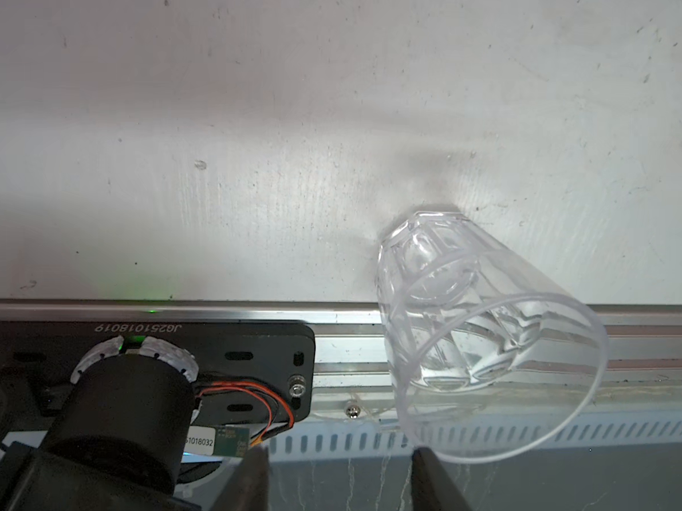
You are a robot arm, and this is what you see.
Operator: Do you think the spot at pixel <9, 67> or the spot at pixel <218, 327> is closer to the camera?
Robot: the spot at pixel <9, 67>
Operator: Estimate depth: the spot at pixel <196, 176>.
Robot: about 7.2 inches
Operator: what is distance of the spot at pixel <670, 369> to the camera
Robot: about 11.5 inches
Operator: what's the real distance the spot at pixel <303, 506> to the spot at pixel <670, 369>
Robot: about 11.7 inches
